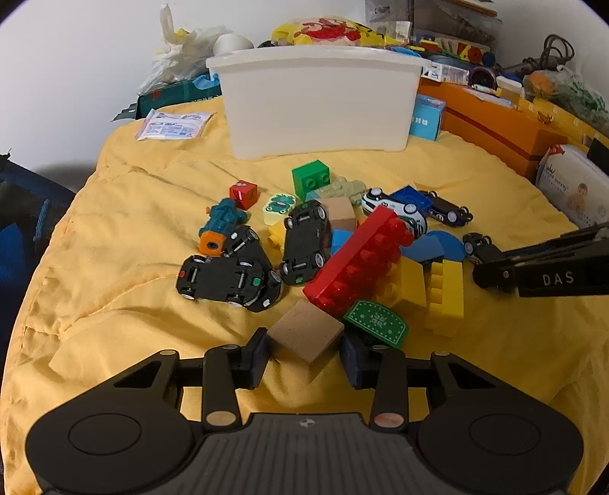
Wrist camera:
I want to know how far the green brick seen at (310, 179) is from the camera.
Answer: 9.9 inches
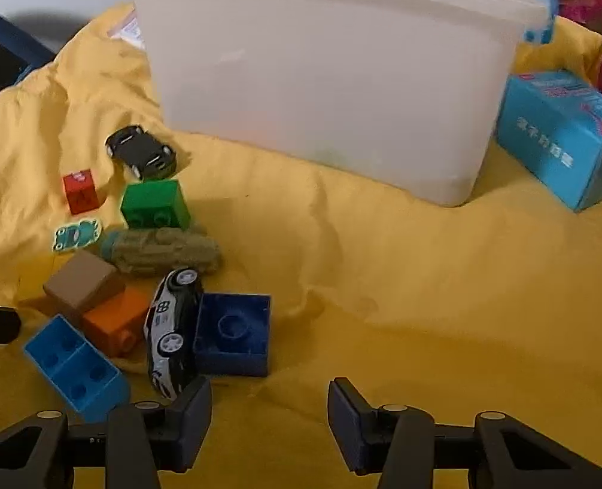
I want to know how far the dark blue brick seen at (232, 333) is from the camera.
Answer: 7.1 inches
